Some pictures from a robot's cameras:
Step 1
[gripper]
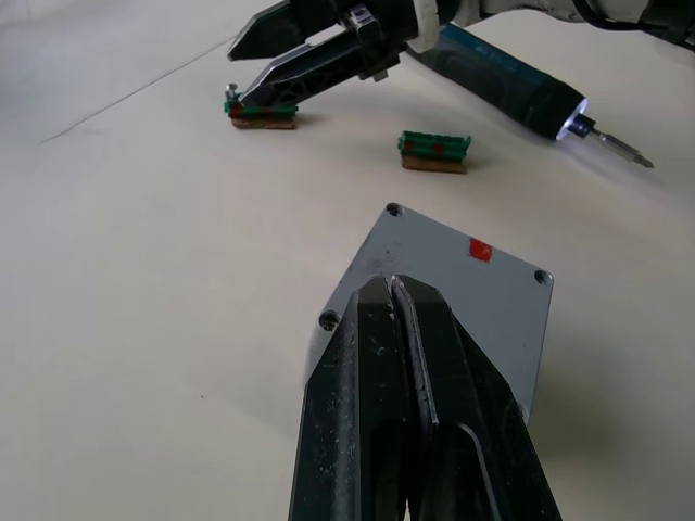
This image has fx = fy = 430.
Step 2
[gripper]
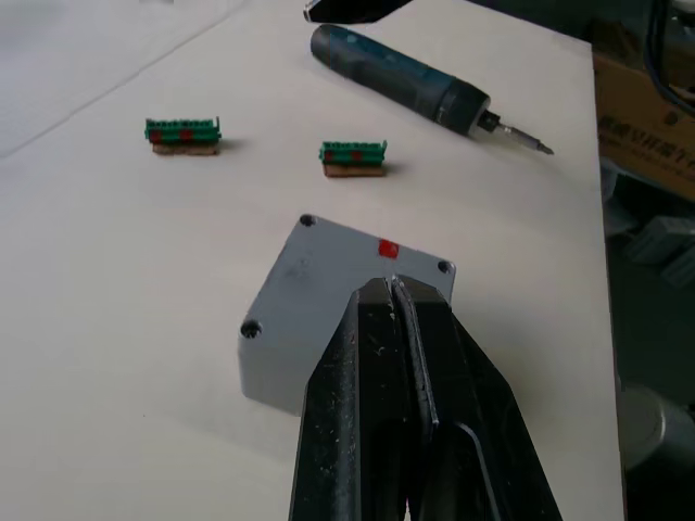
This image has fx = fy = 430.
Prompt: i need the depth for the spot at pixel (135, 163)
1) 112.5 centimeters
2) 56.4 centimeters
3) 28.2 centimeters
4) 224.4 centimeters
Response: 3)

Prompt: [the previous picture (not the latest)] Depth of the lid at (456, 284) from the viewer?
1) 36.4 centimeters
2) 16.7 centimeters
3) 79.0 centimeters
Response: 2)

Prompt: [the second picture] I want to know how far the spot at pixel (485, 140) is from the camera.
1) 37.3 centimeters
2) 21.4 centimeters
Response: 1)

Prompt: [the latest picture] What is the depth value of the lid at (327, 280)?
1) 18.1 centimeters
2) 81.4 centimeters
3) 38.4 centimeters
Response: 1)

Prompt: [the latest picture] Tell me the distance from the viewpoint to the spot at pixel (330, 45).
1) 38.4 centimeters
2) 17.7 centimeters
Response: 1)

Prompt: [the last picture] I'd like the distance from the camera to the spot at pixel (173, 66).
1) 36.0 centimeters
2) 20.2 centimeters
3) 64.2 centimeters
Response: 1)

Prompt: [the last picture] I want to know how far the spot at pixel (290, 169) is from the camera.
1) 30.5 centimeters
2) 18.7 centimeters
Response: 1)

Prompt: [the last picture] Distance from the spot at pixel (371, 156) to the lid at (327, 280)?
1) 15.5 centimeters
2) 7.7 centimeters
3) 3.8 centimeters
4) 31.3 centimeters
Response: 1)

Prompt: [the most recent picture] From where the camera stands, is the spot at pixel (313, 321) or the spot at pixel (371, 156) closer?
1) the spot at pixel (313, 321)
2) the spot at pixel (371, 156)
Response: 1)

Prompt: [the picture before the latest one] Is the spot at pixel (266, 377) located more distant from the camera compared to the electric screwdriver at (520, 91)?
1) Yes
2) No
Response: 2)

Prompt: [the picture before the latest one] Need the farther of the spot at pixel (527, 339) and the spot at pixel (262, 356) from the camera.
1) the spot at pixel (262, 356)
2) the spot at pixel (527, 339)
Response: 1)

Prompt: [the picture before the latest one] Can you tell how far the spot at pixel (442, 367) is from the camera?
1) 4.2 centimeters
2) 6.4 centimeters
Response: 2)

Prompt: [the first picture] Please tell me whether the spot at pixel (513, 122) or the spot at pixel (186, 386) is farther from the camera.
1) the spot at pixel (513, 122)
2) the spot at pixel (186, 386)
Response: 1)

